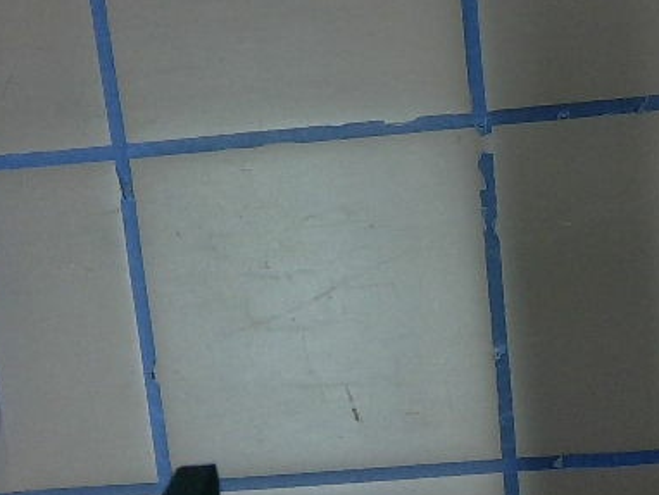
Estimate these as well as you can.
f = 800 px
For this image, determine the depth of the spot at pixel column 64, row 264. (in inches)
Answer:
22.3 in
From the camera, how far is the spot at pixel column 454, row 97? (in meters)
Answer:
0.507 m
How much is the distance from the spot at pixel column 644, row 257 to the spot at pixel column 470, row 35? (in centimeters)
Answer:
18.6 cm
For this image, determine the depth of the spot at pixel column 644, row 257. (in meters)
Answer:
0.513 m
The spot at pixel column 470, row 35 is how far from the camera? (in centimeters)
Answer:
49.7 cm
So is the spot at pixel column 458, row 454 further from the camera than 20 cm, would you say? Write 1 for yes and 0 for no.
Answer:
1
